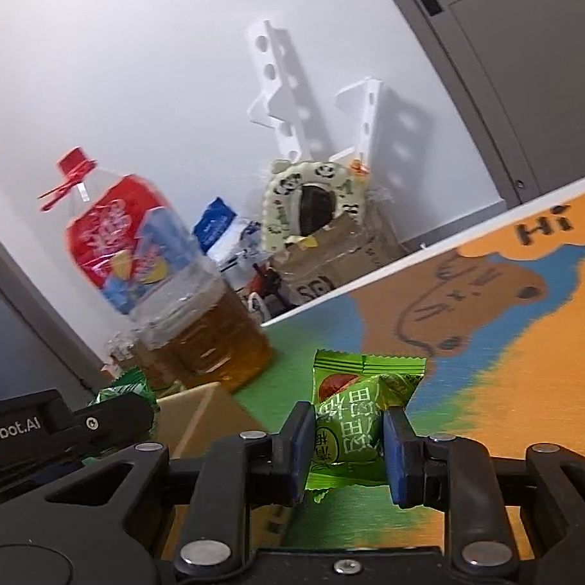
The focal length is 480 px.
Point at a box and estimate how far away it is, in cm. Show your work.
Location: (346, 249)
Edges: (283, 280), (389, 227)
Apparent size = sqrt((389 - 283)^2 + (280 - 227)^2) = 119 px
Real size ≈ 44.2 cm
Depth = focal length * real size / apparent size = 480 * 44.2 / 119 = 178.3 cm
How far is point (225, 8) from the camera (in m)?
1.538
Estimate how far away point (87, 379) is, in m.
2.608
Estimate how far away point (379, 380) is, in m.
0.138
